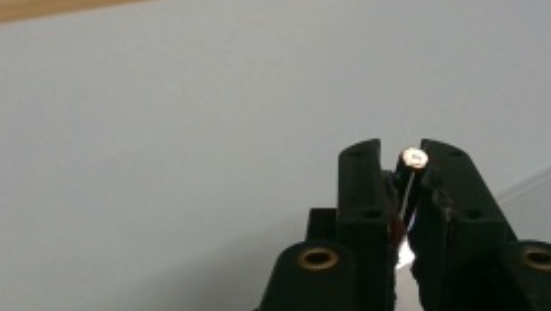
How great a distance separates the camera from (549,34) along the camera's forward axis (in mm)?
256

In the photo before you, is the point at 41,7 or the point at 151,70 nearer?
the point at 151,70

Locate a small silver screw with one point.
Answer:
[415,157]

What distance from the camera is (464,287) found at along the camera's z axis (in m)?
0.076

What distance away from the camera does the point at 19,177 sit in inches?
6.78

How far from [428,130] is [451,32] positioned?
0.082 meters

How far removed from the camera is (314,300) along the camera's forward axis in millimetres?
64

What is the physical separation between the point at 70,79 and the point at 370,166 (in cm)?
15.1

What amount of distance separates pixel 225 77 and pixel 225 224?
7.6cm

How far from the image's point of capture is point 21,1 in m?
0.274

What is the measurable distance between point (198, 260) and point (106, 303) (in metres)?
0.027

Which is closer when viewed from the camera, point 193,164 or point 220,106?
point 193,164

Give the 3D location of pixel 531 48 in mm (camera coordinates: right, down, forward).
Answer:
(138, -58, 245)

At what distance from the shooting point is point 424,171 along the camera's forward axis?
92mm

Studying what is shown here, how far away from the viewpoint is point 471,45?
0.243 meters

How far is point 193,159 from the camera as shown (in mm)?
180

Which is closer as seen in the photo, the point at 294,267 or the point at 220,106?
the point at 294,267

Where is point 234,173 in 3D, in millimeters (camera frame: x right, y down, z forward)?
(-14, 6, 177)
